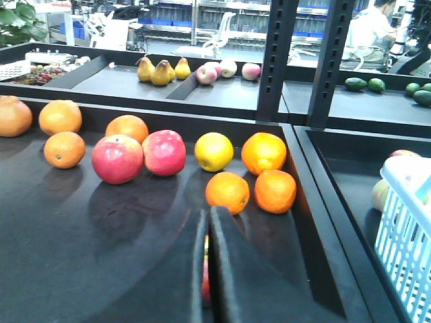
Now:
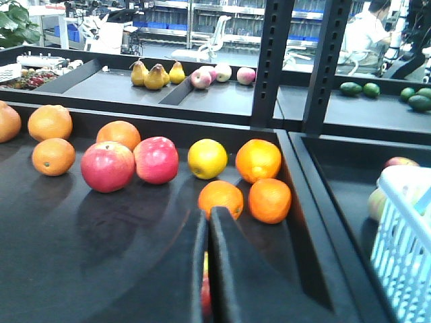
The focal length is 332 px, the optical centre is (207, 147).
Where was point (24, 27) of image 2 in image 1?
[31, 24]
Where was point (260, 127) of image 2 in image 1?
[266, 121]
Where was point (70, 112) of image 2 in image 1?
[79, 107]
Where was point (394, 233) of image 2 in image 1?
[396, 221]
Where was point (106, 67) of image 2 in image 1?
[112, 63]
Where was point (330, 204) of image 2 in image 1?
[334, 195]
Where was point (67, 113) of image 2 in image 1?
[77, 108]
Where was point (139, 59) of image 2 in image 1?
[145, 55]
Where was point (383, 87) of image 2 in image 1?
[388, 82]
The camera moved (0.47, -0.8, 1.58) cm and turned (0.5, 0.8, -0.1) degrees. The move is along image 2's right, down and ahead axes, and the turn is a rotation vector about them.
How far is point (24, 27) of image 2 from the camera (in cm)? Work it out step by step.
In image 1: (31, 24)
Lens distortion: small
With the camera's turn undone = (31, 24) rotated by (-0.5, -0.8, 0.1) degrees = (26, 26)
Parallax in x = 26 - 24 = 2 px, too small to triangulate
Depth by eye ≈ 237.2 cm
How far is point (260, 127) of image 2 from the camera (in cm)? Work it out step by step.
In image 1: (266, 121)
Lens distortion: small
With the camera's turn undone = (266, 121) rotated by (-0.5, -0.8, 0.1) degrees = (261, 124)
Parallax in y = 124 - 127 = -3 px, too small to triangulate
Depth by eye ≈ 84.6 cm
